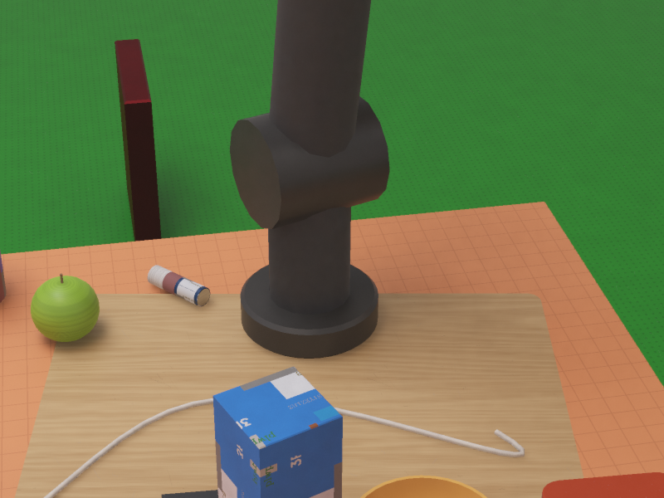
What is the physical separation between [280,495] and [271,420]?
0.057 metres

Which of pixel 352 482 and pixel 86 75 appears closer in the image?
pixel 352 482

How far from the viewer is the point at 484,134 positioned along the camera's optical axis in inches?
126.82

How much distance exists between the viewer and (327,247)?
1.318 meters

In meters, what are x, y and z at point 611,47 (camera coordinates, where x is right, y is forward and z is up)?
(0.735, 3.639, 0.530)

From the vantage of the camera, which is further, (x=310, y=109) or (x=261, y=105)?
(x=261, y=105)

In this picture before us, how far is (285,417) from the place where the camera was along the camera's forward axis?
0.990 metres

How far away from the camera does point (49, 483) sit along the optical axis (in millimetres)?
1198

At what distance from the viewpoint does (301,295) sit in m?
1.344

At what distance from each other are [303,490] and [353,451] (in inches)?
9.21

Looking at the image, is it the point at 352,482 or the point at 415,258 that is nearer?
the point at 352,482

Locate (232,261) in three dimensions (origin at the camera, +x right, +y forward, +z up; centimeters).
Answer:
(-10.8, 149.9, -1.4)

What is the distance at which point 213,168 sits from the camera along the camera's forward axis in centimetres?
307.7

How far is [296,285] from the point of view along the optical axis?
1.339m

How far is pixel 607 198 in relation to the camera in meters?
2.971

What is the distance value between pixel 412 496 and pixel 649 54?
2.672m

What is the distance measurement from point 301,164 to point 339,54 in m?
0.115

